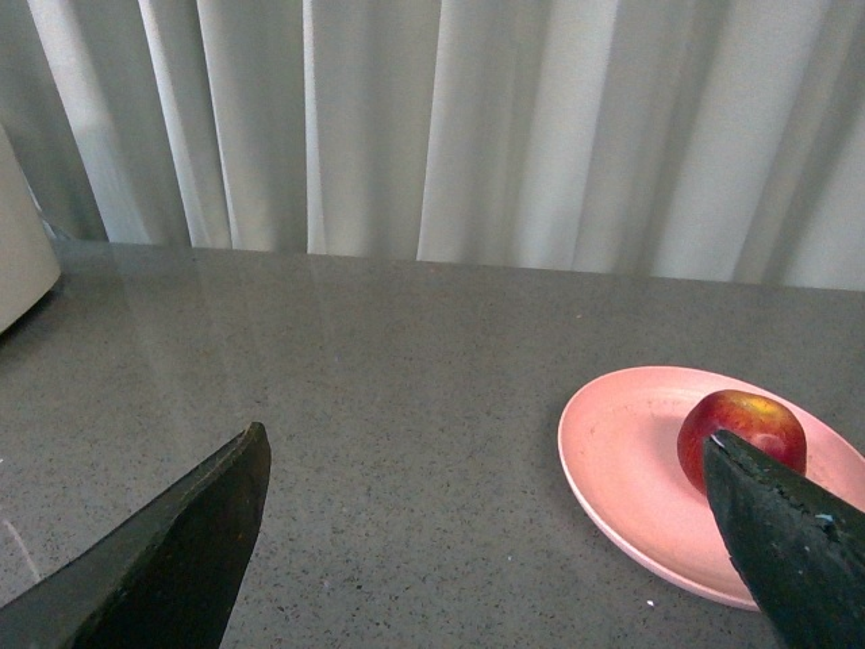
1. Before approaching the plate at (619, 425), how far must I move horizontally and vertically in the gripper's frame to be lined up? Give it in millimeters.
151 millimeters right and 228 millimeters down
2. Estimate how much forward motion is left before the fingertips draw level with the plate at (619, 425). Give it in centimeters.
27.9 centimeters
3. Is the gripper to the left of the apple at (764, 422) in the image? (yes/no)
yes
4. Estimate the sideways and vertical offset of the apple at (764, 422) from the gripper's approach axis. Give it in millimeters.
213 millimeters right and 161 millimeters down
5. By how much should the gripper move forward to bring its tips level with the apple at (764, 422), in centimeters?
20.1 centimeters
